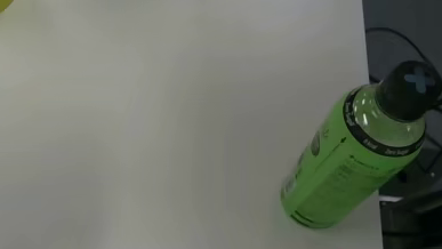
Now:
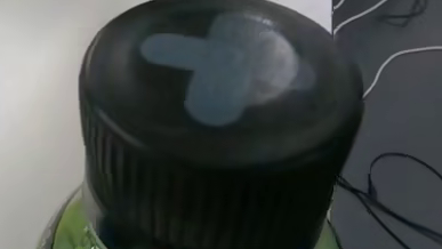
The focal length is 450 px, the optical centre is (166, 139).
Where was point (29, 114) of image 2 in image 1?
[182, 47]
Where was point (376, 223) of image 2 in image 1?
hidden
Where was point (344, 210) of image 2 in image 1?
hidden
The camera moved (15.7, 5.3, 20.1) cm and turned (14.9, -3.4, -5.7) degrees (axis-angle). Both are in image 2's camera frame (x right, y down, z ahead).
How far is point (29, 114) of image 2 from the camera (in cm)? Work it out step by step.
Same point in image 1: (182, 47)
Lens distortion: small
Corrected for the turn = (182, 47) rotated by (-14.9, 3.4, 5.7) degrees = (212, 168)
Shift in x = 212 - 29 = 183 px
Pixels from centre = 212 - 166 = 46 px
Depth = (focal length * move right - pixels from centre * move ahead) / shift = (450 * 15.7 - 46 * 20.1) / 183 = (7065 - 924.6) / 183 = 6140.4 / 183 = 33.6 cm
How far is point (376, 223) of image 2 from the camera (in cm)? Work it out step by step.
Same point in image 1: hidden, so can't triangulate
Depth ≈ 115.2 cm
